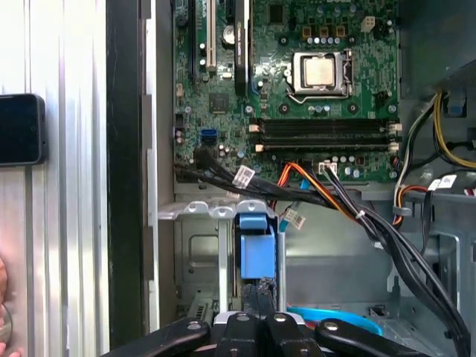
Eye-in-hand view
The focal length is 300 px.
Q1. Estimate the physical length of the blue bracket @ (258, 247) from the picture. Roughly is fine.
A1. 4 cm

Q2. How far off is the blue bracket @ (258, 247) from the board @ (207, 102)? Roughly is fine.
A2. 19 cm

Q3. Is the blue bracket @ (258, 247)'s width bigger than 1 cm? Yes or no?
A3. yes

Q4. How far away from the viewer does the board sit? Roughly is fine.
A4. 32 cm

